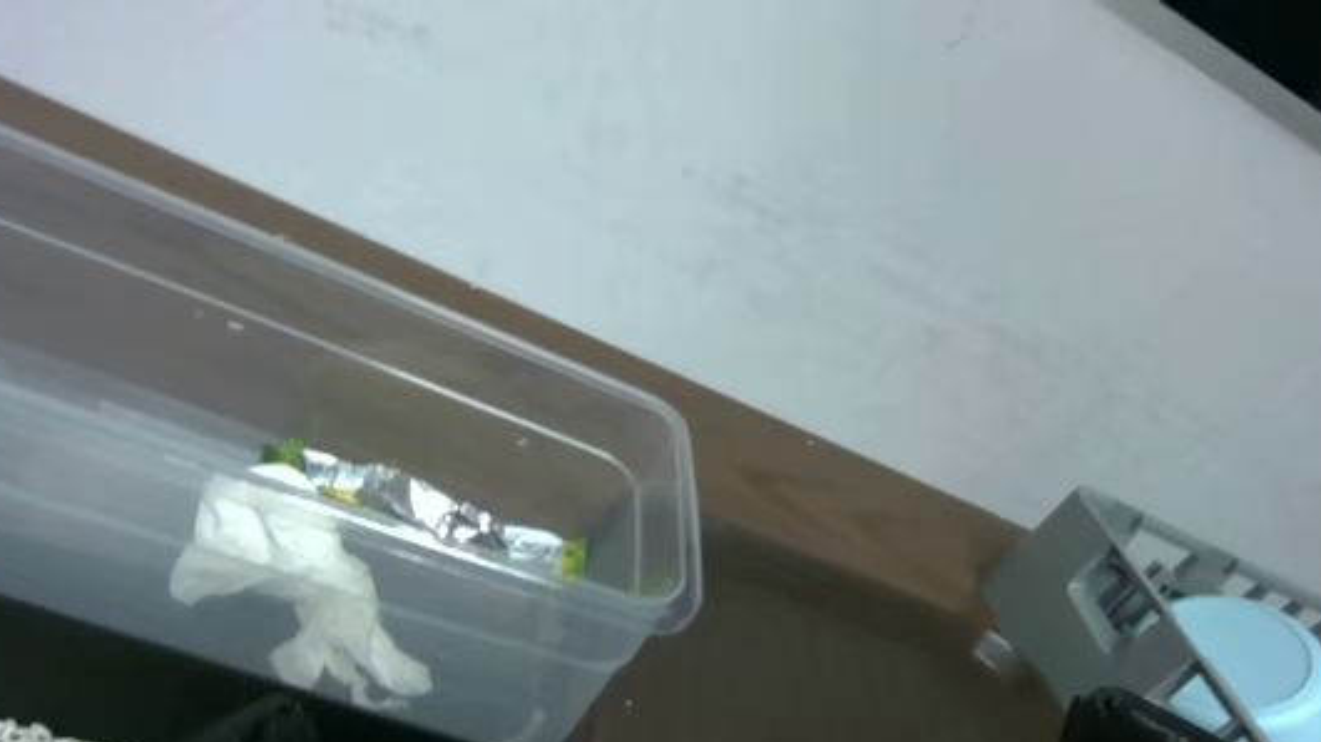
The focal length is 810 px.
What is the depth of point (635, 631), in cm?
23.8
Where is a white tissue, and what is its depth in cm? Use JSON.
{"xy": [264, 549], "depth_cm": 21.5}
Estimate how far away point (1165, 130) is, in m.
0.551
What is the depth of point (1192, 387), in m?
0.658
